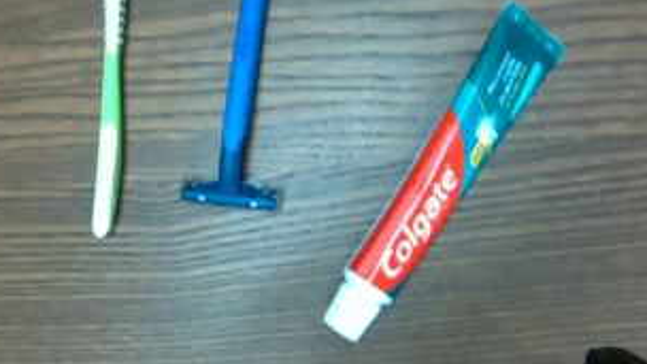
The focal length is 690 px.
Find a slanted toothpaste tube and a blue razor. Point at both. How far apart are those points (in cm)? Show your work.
Slanted toothpaste tube: at (520, 54), depth ≈ 27.3 cm
Blue razor: at (230, 192), depth ≈ 28.9 cm
Offset across the image ≈ 12.8 cm
Depth offset = 28.9 − 27.3 = 1.6 cm
Total distance = √(offset across the image² + depth offset²) = √(12.8² + 1.6²) = 12.9 cm
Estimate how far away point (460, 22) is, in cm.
29.0
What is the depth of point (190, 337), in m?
0.294
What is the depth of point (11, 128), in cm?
32.0
